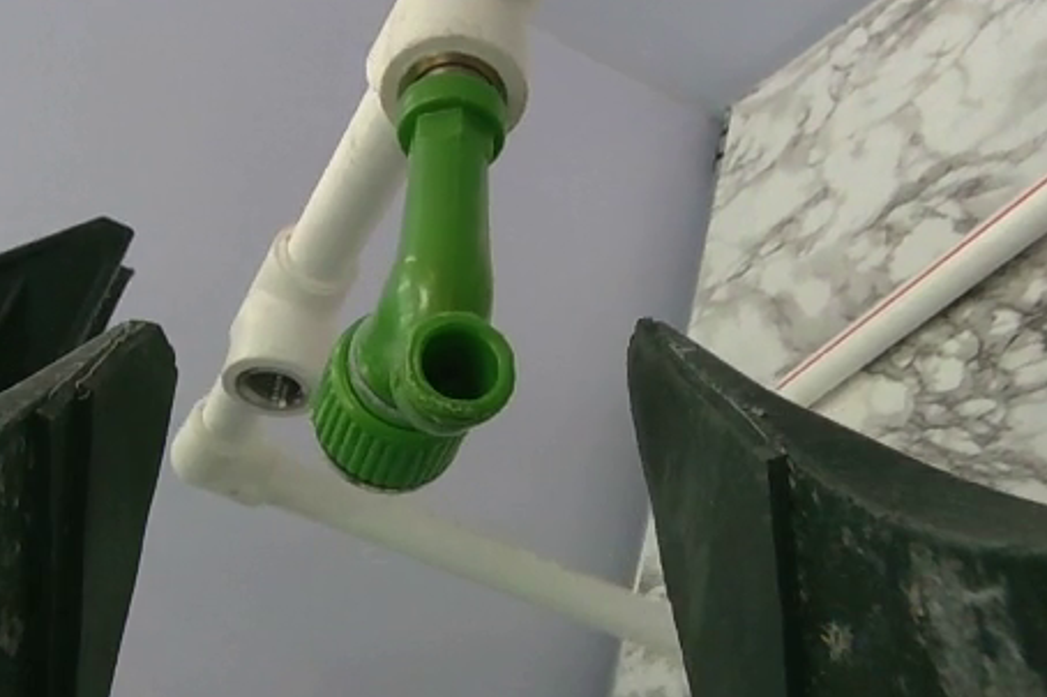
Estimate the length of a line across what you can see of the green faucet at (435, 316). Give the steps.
Physical size ≈ 9.8 cm
Opposite edges: (385, 489), (502, 88)
Size in the image = √((502 - 385)² + (489 - 88)²) = 418 px
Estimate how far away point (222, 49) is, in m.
0.816
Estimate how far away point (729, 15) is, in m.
0.846
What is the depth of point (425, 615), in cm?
72.9
